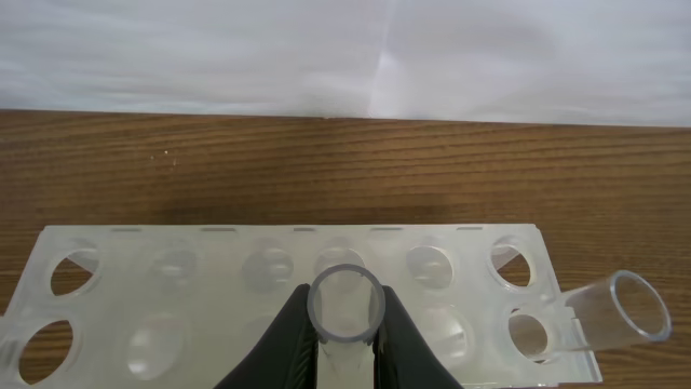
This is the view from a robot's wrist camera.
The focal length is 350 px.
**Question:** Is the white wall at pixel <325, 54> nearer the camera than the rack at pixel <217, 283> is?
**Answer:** No

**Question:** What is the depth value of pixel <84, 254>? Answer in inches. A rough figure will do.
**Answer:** Pixel <84, 254> sits 5 in from the camera.

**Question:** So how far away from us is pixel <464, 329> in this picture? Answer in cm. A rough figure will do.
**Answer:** Pixel <464, 329> sits 12 cm from the camera.

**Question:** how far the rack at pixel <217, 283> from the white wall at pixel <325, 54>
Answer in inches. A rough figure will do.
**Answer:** As the crow flies, the rack at pixel <217, 283> to the white wall at pixel <325, 54> is 6 in.

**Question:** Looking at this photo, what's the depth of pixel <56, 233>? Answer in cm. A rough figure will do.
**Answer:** The range from the camera to pixel <56, 233> is 12 cm.

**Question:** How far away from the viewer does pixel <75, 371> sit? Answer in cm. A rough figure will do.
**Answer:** Along the camera's viewing axis, pixel <75, 371> is 10 cm out.

